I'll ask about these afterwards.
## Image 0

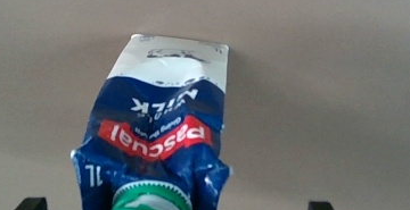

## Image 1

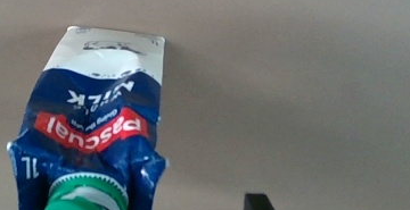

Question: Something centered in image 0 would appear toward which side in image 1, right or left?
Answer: left

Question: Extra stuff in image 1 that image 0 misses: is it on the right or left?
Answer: right

